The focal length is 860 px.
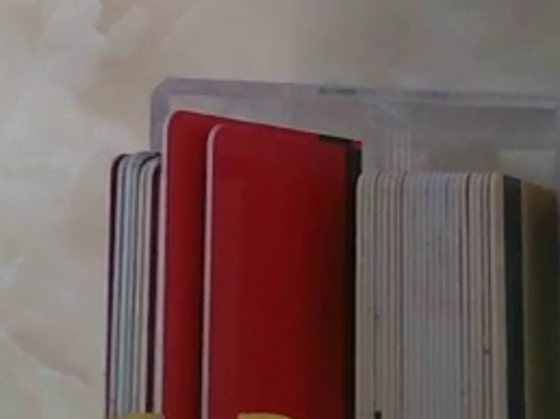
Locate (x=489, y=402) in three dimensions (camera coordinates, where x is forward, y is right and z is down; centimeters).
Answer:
(13.0, 3.0, 2.8)

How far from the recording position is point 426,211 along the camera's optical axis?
13.2 centimetres

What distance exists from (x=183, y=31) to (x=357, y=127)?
0.04 m

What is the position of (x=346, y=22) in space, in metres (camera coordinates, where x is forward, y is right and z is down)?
(0.194, 0.015, -0.043)

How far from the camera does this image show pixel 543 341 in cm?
13.7

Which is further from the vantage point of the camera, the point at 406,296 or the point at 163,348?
the point at 406,296

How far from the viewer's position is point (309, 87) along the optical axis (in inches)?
7.58

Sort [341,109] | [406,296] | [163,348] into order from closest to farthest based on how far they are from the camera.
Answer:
[163,348] < [406,296] < [341,109]

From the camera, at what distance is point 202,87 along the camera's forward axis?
19.2 centimetres

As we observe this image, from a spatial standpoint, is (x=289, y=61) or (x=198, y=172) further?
(x=289, y=61)

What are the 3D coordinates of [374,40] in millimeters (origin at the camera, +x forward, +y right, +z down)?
(195, 21, -39)

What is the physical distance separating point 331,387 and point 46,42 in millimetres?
109

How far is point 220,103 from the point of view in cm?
19.1

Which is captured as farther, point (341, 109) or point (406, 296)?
point (341, 109)

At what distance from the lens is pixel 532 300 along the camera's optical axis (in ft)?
0.44

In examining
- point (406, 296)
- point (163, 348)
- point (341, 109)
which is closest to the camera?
point (163, 348)

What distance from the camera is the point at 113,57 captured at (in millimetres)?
192

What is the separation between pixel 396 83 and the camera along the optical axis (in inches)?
7.64

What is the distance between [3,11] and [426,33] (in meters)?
0.10

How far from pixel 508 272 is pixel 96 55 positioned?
107 millimetres

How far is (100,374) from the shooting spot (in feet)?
0.62
